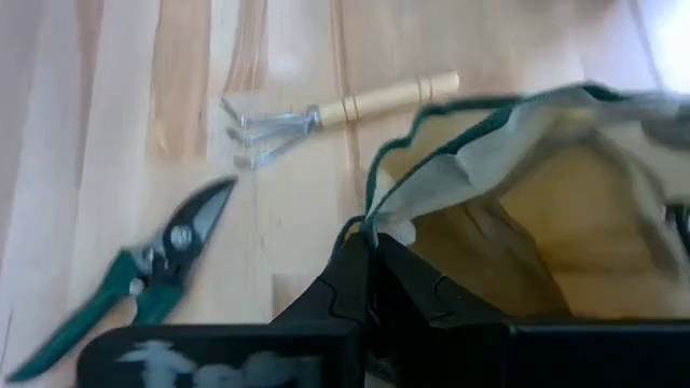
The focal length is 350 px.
Seen from the camera, the point at (258, 310) lies at a depth of 0.223 meters.
The point at (77, 24) lies at roughly 0.267 meters from the camera.
The estimated depth of the point at (428, 60) from the camera is 0.245 meters.
From the viewpoint of this photo, the point at (273, 373) is 0.034 meters away.
Measured from the camera, the point at (106, 237) is 0.230 meters away.
